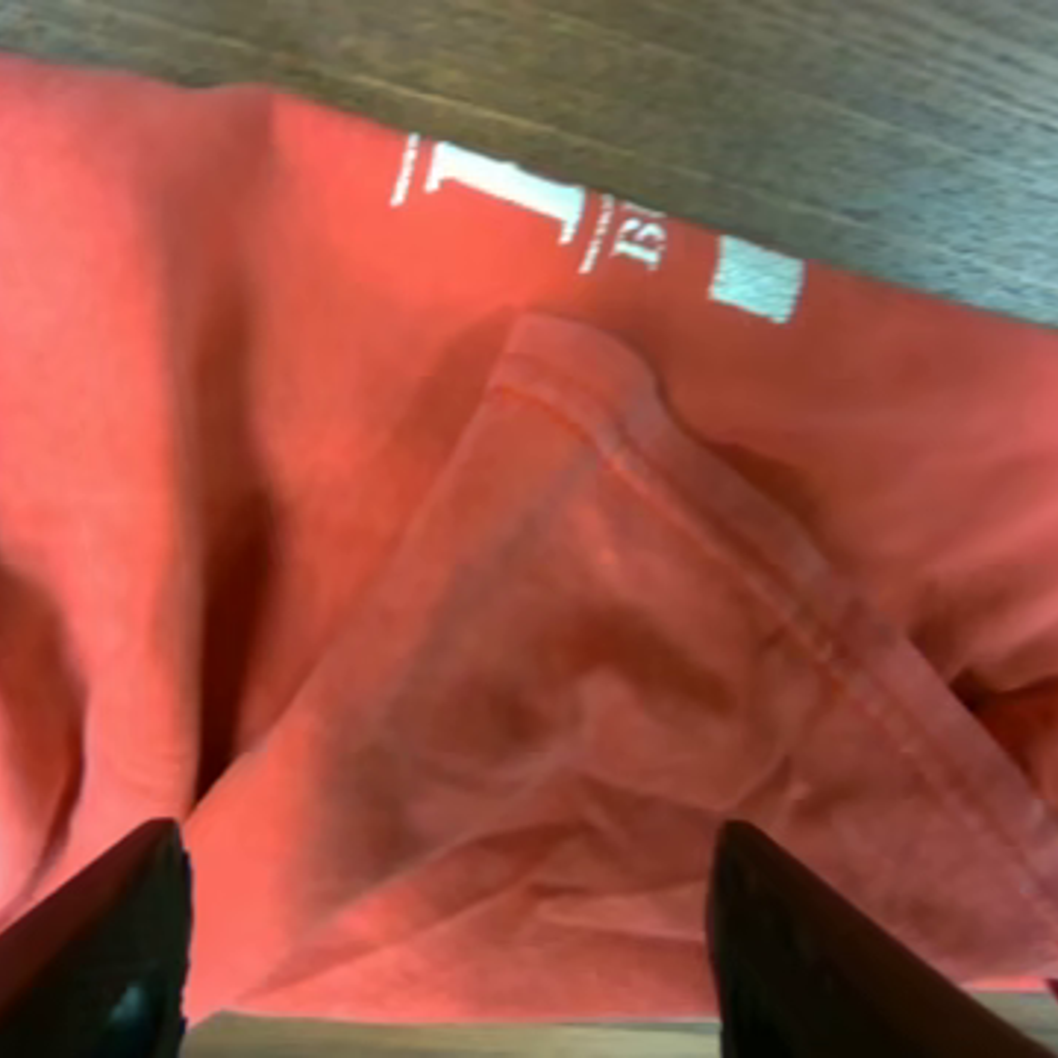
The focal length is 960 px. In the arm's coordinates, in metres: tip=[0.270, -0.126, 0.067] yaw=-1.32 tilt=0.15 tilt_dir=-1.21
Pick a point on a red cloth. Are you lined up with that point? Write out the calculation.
Red cloth: at (392, 515)
Spot straight below the gripper: (396, 594)
Gap right in the picture ≈ 0.000 m
Gap up in the picture ≈ 0.008 m
Picture right, in the arm's axes = (cos(yaw), sin(yaw)) = (cos(-1.32), sin(-1.32)) = (0.248, -0.969)
Picture up, in the arm's axes = (-sin(yaw), cos(yaw)) = (0.969, 0.248)
Move = gap right · picture right + gap up · picture up = 0.000 · (0.248, -0.969) + 0.008 · (0.969, 0.248) = (0.008, 0.002) m
Goal = tip + move = (0.270, -0.126) + (0.008, 0.002) = (0.278, -0.124) m
Distance to move = √(0.008² + 0.002²) = 0.008 m
Lined up (within 0.02 m)? 0.008 < 0.02, so yes
